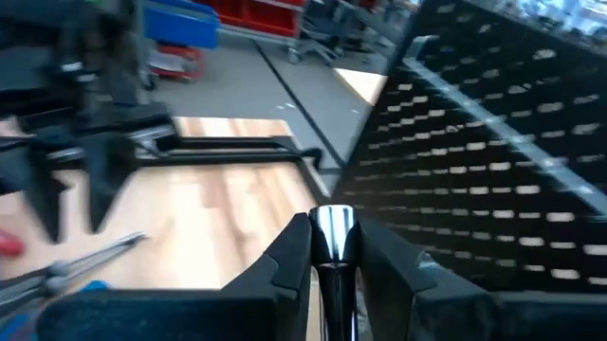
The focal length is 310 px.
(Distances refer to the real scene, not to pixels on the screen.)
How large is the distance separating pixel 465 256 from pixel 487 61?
0.520 ft

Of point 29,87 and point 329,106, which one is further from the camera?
point 329,106

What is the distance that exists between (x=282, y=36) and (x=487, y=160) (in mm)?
3592

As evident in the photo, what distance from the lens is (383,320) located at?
0.245 feet

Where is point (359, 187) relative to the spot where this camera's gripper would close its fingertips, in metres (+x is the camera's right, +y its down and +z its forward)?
(0.058, 0.000, 0.275)

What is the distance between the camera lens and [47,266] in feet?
1.273

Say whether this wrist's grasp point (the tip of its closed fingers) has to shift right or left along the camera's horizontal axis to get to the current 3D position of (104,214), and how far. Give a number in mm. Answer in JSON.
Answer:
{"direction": "left", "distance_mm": 172}

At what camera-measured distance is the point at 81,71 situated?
268mm

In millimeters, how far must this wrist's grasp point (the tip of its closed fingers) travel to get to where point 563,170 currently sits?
177

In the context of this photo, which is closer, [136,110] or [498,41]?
[498,41]

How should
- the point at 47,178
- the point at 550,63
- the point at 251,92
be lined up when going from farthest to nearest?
1. the point at 251,92
2. the point at 47,178
3. the point at 550,63

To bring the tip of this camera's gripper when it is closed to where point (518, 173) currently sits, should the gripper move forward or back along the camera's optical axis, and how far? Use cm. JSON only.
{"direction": "forward", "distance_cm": 10.8}

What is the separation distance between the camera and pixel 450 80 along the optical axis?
0.874 feet

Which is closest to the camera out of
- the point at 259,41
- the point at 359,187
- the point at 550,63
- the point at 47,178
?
the point at 550,63

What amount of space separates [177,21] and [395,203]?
7.851 ft

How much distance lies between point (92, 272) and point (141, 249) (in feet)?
0.217

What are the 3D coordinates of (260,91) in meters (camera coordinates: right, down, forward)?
(-0.396, -0.724, 2.741)

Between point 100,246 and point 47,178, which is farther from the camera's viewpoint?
point 100,246

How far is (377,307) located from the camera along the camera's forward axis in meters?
0.079

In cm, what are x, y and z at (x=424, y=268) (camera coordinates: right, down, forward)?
(2.6, 2.1, 6.7)

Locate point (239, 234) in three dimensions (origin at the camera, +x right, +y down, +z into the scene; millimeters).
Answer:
(-113, 108, 532)

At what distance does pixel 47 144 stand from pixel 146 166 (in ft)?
1.149

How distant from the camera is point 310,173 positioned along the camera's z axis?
692 mm

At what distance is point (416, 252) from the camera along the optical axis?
0.075 metres

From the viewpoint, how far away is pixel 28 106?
0.794ft

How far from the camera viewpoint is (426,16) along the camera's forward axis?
286 mm

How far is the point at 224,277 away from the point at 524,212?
1.295ft
